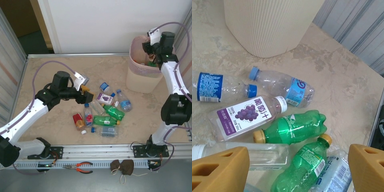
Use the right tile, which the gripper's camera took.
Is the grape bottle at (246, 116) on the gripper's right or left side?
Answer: left
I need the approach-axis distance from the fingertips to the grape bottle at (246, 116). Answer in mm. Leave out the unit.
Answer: 185
